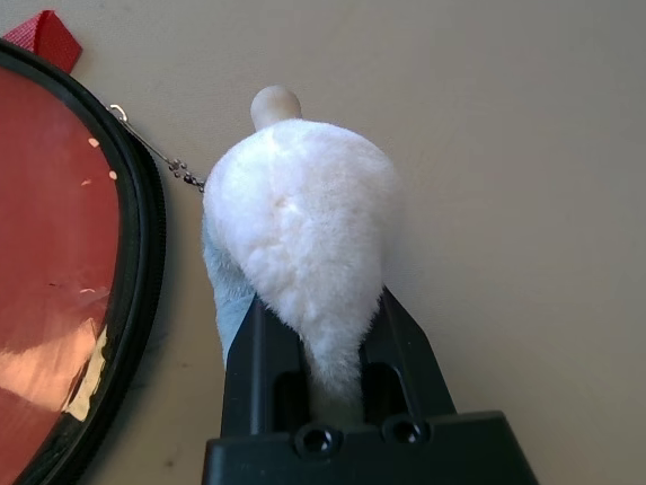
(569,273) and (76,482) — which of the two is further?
(569,273)

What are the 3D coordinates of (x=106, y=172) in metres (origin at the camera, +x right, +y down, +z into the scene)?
(-0.082, -0.027, 0.166)

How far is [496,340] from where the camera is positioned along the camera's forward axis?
0.200m

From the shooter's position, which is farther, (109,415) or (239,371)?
(109,415)

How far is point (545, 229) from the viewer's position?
221 millimetres

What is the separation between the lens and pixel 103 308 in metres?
0.156

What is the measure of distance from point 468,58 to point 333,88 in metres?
0.080

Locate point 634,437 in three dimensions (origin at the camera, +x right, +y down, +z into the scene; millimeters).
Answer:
(144, 90, 205)

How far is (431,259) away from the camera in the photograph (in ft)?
0.665

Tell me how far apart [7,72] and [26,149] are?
3.4 cm

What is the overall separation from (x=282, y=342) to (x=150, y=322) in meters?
0.089

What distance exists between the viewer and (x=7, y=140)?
6.49 inches

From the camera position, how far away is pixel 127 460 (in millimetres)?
155

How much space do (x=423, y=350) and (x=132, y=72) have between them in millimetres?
172

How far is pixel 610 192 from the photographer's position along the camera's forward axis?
0.778ft

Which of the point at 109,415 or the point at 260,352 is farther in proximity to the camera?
the point at 109,415

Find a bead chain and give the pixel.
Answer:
(174, 167)

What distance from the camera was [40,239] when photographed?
0.518 ft
